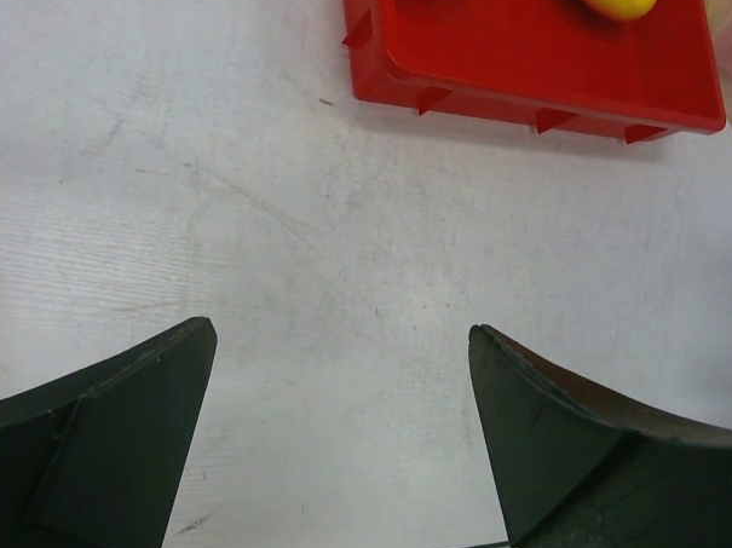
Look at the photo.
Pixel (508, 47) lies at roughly 480 mm from the camera.
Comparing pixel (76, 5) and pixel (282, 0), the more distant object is pixel (282, 0).
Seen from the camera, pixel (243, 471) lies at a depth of 308 mm.
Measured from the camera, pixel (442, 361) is 394 mm away.
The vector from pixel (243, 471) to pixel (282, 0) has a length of 349 mm.
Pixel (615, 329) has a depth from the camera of 504 mm.
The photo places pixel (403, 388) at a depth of 373 mm.
